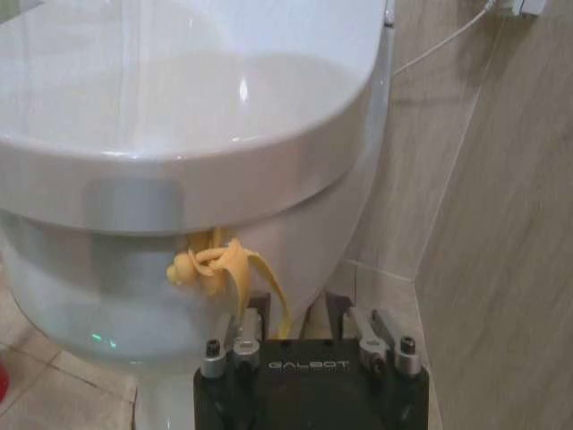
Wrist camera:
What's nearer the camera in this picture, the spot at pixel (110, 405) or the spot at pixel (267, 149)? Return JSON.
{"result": "spot at pixel (267, 149)"}
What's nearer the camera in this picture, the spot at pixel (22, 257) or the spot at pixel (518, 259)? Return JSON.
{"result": "spot at pixel (22, 257)"}
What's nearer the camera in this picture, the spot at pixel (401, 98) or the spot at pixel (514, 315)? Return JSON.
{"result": "spot at pixel (514, 315)"}
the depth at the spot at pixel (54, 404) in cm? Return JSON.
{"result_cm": 47.3}
